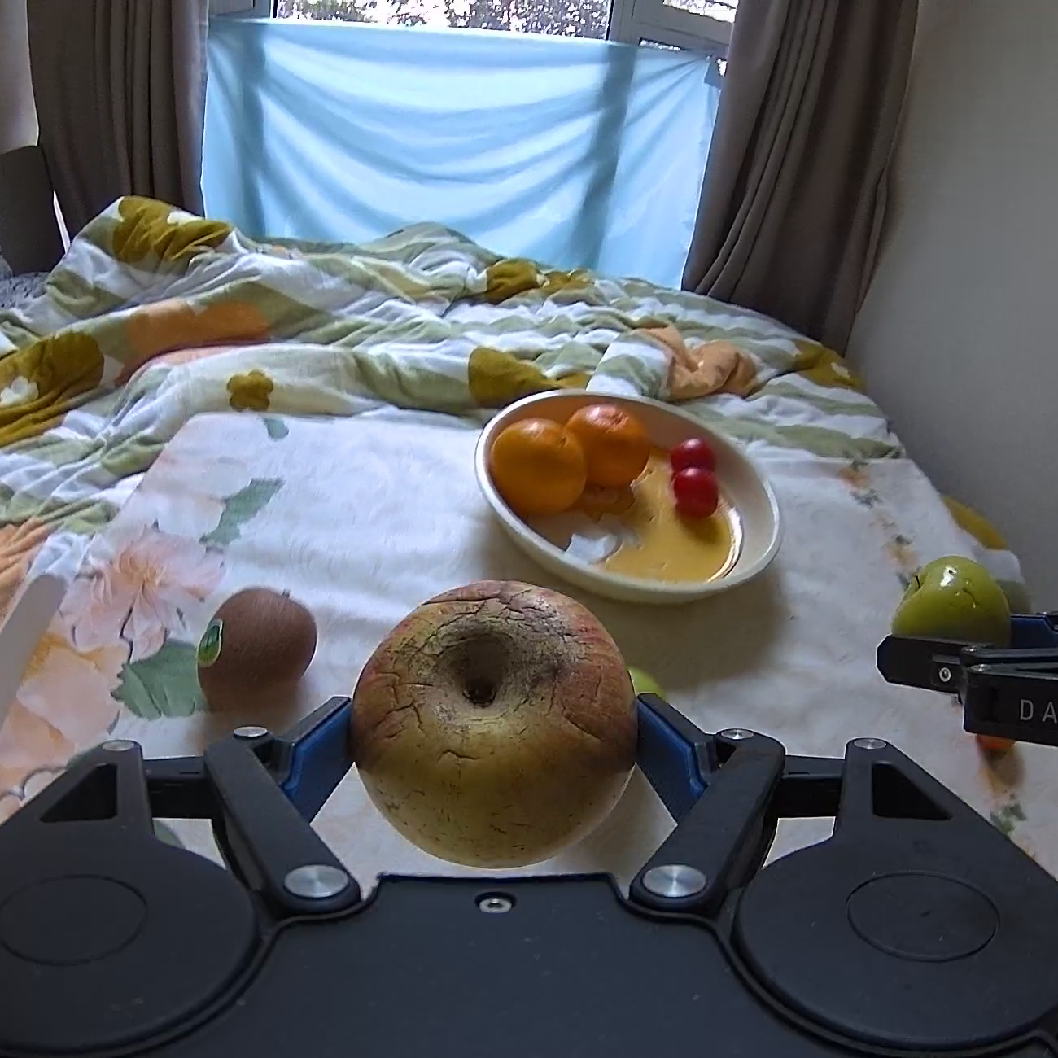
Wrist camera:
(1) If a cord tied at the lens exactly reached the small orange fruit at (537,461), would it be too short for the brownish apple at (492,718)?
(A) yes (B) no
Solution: (B)
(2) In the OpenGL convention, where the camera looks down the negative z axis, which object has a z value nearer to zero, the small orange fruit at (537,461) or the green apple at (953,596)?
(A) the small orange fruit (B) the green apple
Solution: (B)
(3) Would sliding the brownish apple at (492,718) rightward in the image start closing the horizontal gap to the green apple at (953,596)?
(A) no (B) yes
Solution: (B)
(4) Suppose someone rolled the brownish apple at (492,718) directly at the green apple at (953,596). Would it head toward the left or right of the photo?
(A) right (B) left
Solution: (A)
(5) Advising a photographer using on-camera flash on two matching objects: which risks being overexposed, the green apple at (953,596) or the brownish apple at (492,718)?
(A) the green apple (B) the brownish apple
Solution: (B)
